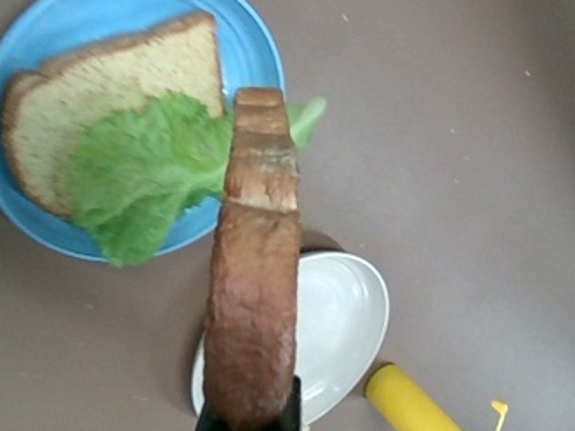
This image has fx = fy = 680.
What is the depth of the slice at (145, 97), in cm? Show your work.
True size: about 14.1 cm
Endpoints: (9, 162), (220, 62)
Size in the image = sqrt((220 - 9)^2 + (162 - 62)^2) = 233 px
Distance from the camera = focal length * true size / size in the image = 680 * 14.1 / 233 = 41.2 cm
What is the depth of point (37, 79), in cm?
38.2
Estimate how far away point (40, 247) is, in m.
0.453
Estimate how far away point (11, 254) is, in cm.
44.3
